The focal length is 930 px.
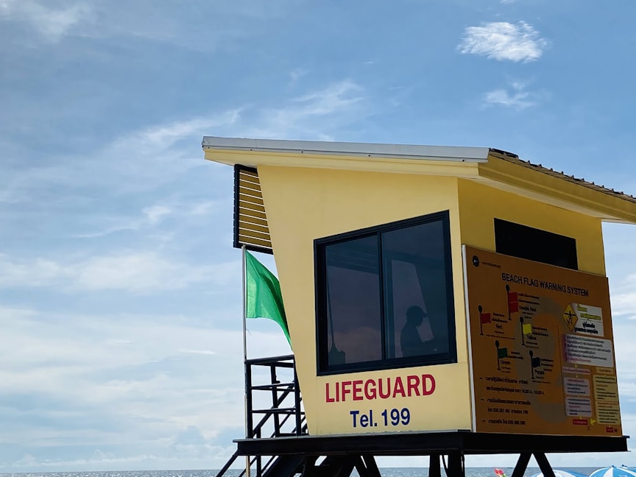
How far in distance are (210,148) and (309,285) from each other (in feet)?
8.50

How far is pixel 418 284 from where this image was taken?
10.9 m

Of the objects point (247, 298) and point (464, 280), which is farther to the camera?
point (247, 298)

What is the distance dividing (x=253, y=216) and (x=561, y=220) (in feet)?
14.1

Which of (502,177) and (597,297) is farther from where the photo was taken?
(597,297)

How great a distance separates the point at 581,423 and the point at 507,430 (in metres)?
1.73

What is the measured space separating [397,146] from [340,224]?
4.63 feet

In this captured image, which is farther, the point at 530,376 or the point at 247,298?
the point at 247,298

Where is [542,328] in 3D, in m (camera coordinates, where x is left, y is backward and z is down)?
(-2.72, -11.38, 1.10)

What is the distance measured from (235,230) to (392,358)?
3.49m

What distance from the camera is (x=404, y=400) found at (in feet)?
35.6

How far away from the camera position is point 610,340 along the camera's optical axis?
12.7 metres

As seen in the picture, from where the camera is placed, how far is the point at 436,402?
10.5 metres

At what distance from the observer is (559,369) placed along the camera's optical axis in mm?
11491

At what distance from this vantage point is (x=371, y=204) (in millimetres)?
11574

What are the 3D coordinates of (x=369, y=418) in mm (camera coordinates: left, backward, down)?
(-613, -11163, 2155)

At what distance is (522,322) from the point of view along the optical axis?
36.4 feet

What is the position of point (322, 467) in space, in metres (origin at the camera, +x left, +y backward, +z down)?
(-0.07, -12.95, 3.19)

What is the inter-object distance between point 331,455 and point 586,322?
373 cm

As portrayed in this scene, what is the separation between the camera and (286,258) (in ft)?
40.7

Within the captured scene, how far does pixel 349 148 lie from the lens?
37.9ft
